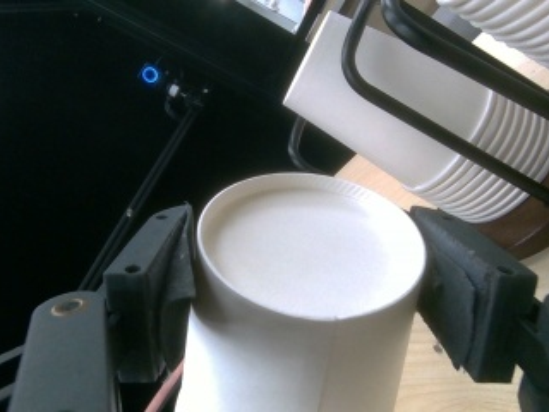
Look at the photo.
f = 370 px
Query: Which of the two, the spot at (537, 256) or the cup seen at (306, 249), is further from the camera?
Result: Probably the spot at (537, 256).
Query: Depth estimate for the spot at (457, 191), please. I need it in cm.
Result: 20.0cm or so.
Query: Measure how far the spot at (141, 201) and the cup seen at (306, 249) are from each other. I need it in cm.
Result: 127.4cm
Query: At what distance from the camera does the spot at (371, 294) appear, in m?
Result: I'd estimate 0.074m.
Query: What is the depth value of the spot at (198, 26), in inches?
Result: It's roughly 51.4in from the lens.
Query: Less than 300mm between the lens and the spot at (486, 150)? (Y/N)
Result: Y.
